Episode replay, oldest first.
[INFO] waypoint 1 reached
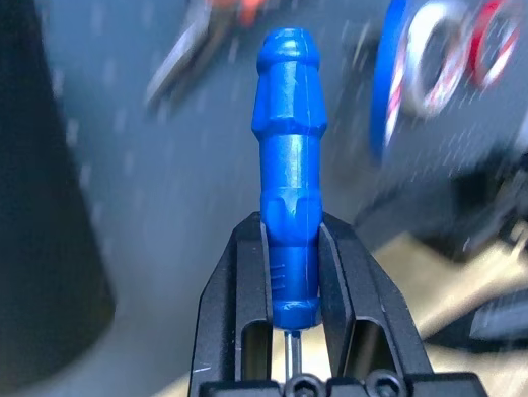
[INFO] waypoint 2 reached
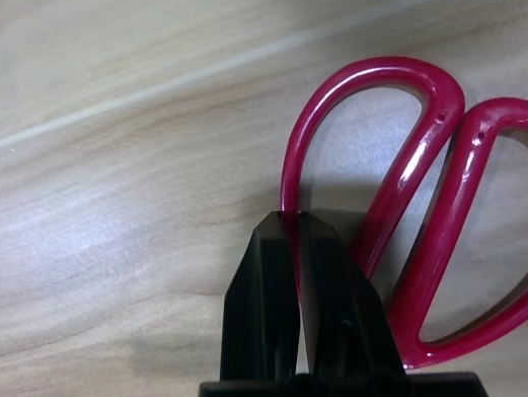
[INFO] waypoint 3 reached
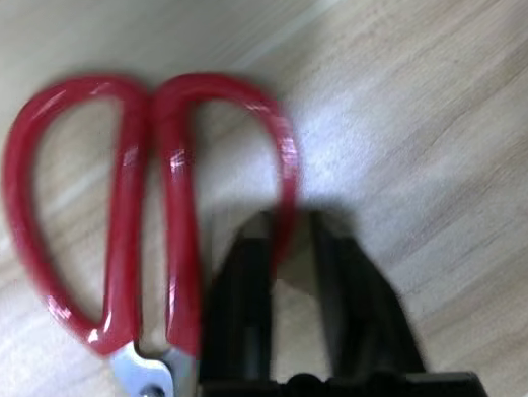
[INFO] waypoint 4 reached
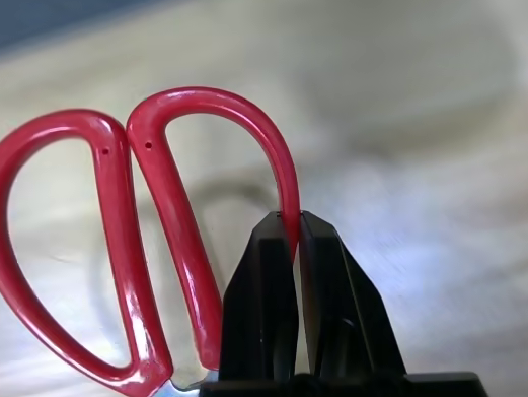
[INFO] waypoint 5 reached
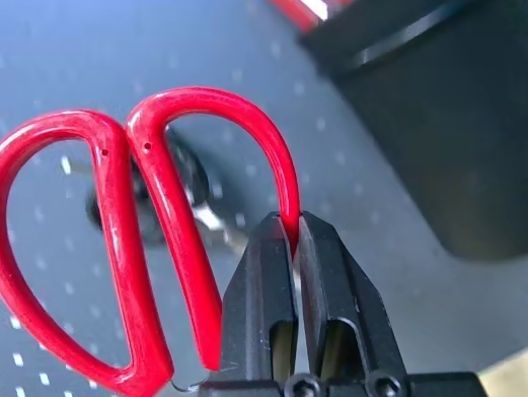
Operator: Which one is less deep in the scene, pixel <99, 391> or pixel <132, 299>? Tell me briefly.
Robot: Pixel <132, 299> sits closer.
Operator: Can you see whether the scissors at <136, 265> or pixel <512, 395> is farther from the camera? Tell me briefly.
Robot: The farther one is pixel <512, 395>.
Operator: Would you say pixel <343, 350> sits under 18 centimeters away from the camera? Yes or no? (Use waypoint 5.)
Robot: Yes
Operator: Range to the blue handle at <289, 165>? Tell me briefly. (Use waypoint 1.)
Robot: Somewhere near 11.6 centimeters.
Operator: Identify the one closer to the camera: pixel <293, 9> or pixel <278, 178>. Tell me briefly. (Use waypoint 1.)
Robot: Pixel <278, 178>, it seems.
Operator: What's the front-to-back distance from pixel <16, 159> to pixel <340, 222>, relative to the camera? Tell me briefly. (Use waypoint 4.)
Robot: Pixel <340, 222> is farther by 3.3 centimeters.
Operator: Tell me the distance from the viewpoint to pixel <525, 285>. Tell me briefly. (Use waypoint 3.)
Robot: Estimated at 14.4 centimeters.
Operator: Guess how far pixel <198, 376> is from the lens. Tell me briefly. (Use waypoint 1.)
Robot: Around 7.2 centimeters.
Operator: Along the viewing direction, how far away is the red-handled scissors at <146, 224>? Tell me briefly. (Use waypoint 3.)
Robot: Somewhere near 13.0 centimeters.
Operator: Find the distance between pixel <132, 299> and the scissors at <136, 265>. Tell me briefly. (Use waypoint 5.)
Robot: Estimated: 1.0 centimeters.
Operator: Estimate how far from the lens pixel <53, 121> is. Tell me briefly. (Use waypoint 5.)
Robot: The depth is 11.3 centimeters.
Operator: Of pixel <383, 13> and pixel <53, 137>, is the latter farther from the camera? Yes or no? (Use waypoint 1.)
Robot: No
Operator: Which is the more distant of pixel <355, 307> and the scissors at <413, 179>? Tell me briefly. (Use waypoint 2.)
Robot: The scissors at <413, 179> is deeper.
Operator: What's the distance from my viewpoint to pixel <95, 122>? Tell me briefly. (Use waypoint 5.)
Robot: Roughly 11.3 centimeters.
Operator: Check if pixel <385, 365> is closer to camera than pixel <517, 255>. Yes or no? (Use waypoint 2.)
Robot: Yes
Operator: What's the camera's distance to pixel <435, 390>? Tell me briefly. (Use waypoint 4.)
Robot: 6.2 centimeters, roughly.
